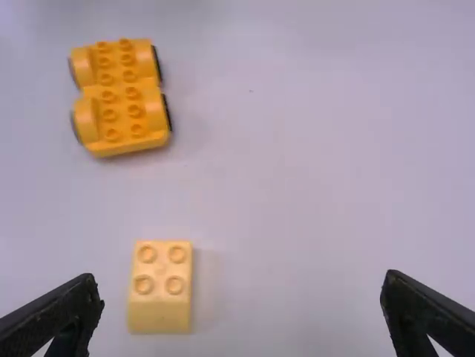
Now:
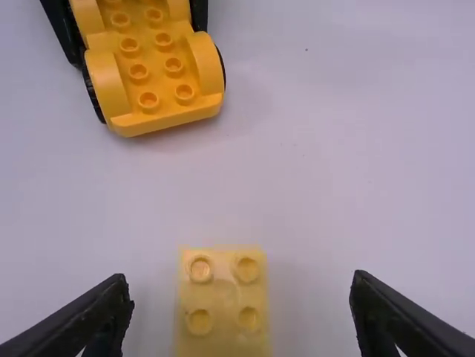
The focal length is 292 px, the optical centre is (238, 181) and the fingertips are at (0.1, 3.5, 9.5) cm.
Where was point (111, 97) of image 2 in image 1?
[86, 131]
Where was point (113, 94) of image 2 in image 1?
[88, 128]
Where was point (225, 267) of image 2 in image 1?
[163, 252]
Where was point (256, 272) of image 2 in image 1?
[182, 255]
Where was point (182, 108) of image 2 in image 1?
[135, 140]
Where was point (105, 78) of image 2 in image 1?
[83, 118]
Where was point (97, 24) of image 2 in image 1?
[90, 79]
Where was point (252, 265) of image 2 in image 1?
[180, 250]
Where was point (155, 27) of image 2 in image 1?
[130, 82]
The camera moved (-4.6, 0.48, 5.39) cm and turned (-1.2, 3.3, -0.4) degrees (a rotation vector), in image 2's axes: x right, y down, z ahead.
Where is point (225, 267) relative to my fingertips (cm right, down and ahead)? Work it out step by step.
Match in image 1: (163, 252)
Lens distortion: small
With the camera's turn undone = (163, 252) rotated by (1.2, -3.3, 0.4) degrees = (145, 246)
Shift in x = 145 - 225 = -80 px
Pixels from centre = 145 - 238 = -93 px
Depth = (focal length · move right - pixels from centre · move ahead) / shift = (292 · (-4.6) - (-93) · 5.39) / (-80) = (-1343.2 - (-501.27)) / (-80) = -841.93 / (-80) = 10.5 cm
Right of the camera = (x - centre x) · depth / focal length = (225 - 238) · 10.5 / 292 = -0.5 cm
Down from the camera = (y - centre y) · depth / focal length = (267 - 181) · 10.5 / 292 = 3.1 cm
From the fingertips = (right, down, depth) - fingertips = (-0.5, 3.1, 10.5) - (0.1, 3.5, 9.5) = (-0.6, -0.4, 1.0) cm
Would closing now pinch that exact spot? maybe
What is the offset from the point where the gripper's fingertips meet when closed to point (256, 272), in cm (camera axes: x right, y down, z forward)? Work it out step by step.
Match in image 1: (182, 255)
Lens distortion: small
With the camera's turn undone = (182, 255) rotated by (1.2, -3.3, 0.4) degrees = (164, 249)
Shift in x = 164 - 256 = -92 px
Pixels from centre = 164 - 238 = -74 px
Depth = (focal length · move right - pixels from centre · move ahead) / shift = (292 · (-4.6) - (-74) · 5.39) / (-92) = (-1343.2 - (-398.86)) / (-92) = -944.34 / (-92) = 10.3 cm
Right of the camera = (x - centre x) · depth / focal length = (256 - 238) · 10.3 / 292 = 0.6 cm
Down from the camera = (y - centre y) · depth / focal length = (272 - 181) · 10.3 / 292 = 3.2 cm
From the fingertips = (right, down, depth) - fingertips = (0.6, 3.2, 10.3) - (0.1, 3.5, 9.5) = (0.5, -0.3, 0.8) cm
Would closing now pinch that exact spot? maybe
